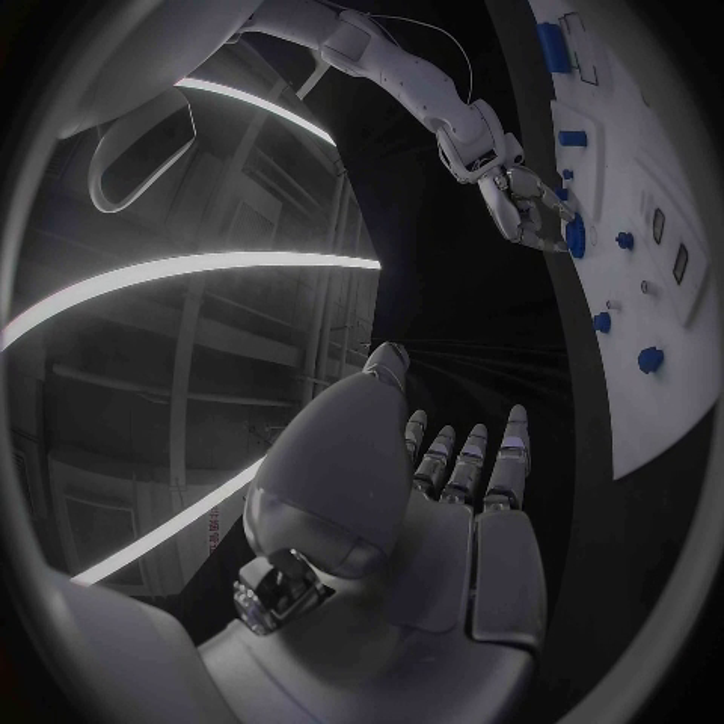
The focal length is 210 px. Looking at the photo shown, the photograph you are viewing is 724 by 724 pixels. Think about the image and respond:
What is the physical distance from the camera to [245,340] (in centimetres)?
189.8

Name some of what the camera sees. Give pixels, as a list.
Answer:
- gear (575, 234)

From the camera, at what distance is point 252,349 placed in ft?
6.43
